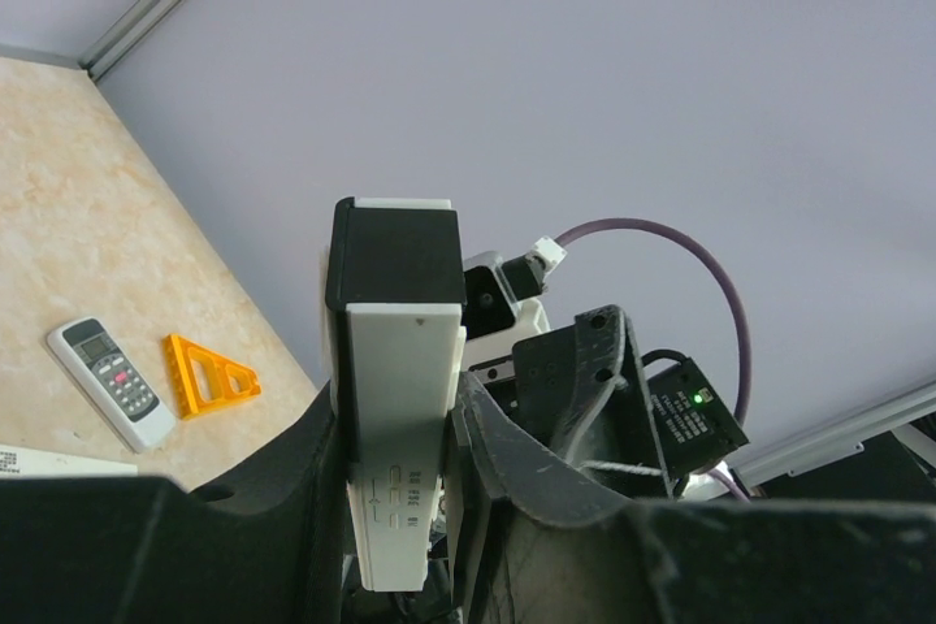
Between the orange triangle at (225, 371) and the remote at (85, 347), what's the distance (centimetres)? 17.8 centimetres
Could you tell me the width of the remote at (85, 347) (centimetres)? 4.8 centimetres
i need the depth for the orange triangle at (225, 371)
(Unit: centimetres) 65.7 centimetres
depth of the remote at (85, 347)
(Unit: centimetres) 50.1 centimetres
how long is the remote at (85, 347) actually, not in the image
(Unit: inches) 5.3 inches
